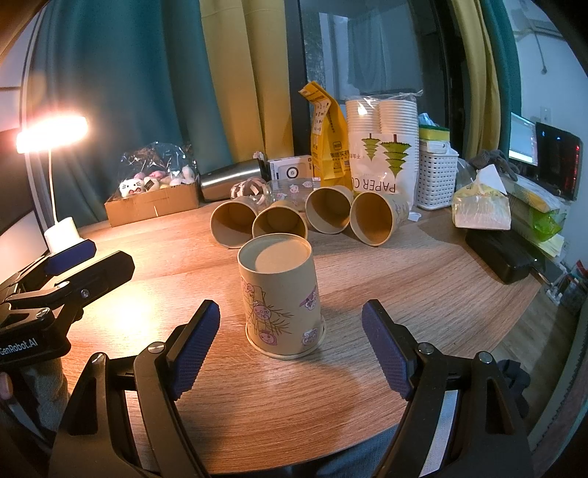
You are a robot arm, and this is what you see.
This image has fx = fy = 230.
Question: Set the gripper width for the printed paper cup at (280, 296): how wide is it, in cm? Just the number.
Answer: 5.5

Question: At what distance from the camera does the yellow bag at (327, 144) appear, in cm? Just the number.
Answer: 46.0

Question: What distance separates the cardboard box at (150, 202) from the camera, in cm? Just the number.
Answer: 46.5

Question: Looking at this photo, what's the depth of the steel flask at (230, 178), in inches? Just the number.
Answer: 20.2

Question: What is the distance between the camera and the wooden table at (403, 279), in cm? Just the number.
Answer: 23.9

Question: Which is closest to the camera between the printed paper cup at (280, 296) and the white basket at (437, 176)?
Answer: printed paper cup

